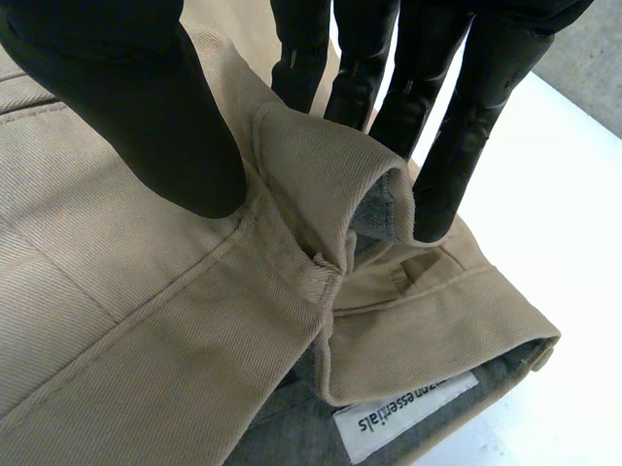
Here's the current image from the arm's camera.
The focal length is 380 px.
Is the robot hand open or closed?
The hand is partly open, with its thumb apart from its fingers.

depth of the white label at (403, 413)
14.2 centimeters

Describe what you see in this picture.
A black robotic hand is handling the waist area of a pair of tan trousers with a grey inner lining, lying on a white surface.

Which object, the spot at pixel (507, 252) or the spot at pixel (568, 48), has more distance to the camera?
the spot at pixel (568, 48)

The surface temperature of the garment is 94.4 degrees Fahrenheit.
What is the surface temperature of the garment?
The garment's surface temperature is 94.4 degrees Fahrenheit.

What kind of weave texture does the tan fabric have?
Fine diagonal twill ribbing

